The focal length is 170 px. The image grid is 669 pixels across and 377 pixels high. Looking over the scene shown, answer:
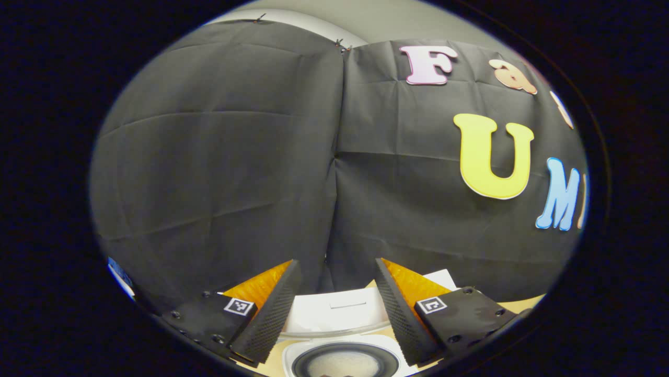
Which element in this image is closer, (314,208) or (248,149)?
(248,149)

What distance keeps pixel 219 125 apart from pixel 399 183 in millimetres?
701

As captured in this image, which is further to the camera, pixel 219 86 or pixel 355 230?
pixel 355 230

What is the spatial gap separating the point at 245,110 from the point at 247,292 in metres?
0.617

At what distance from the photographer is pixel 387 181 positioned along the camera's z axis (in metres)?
0.641

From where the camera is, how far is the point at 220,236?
19.62 inches

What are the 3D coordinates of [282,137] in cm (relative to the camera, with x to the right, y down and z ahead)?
(-20.5, -22.7, 58.5)

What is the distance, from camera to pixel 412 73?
485 mm

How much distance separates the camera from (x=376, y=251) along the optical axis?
2.353ft

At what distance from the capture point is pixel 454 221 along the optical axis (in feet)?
1.624

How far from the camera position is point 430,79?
45.1cm

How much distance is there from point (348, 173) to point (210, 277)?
83.3 centimetres

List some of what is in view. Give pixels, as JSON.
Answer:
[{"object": "white rice cooker", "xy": [313, 361]}, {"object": "dark inner pot", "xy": [345, 364]}]

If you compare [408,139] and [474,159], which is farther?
[408,139]

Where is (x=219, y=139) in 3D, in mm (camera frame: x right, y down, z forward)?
(-394, -195, 439)

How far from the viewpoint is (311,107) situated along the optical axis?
2.037ft

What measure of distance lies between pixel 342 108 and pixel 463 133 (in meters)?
0.547

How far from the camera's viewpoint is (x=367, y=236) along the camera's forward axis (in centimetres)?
73.4
